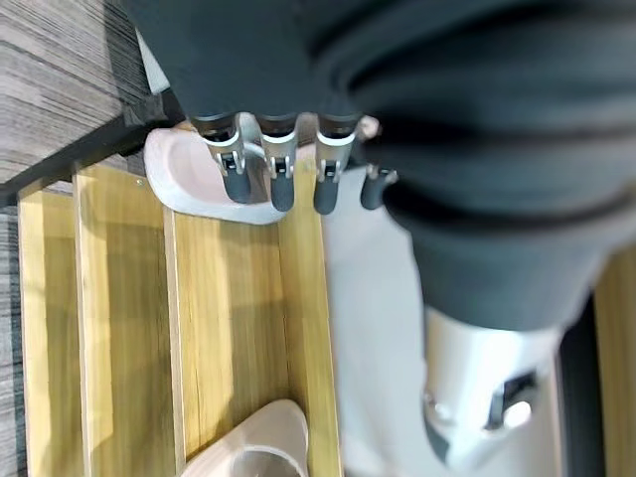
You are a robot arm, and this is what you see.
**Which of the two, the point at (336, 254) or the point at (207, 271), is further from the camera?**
point at (336, 254)

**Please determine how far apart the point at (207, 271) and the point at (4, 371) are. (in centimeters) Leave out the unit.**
46.8

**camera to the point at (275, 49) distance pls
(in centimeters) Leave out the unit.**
6.4

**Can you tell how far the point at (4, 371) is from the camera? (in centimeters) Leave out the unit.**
51.0

